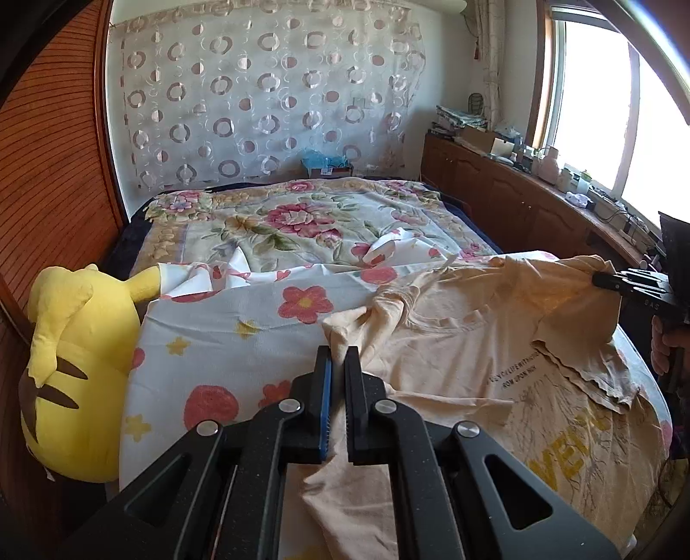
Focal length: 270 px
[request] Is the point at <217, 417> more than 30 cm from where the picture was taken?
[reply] no
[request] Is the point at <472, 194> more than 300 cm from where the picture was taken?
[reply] no
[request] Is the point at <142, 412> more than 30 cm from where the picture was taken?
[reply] no
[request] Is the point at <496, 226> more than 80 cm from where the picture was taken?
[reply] yes
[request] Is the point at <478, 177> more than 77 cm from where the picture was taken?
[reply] yes
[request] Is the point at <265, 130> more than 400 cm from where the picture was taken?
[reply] no
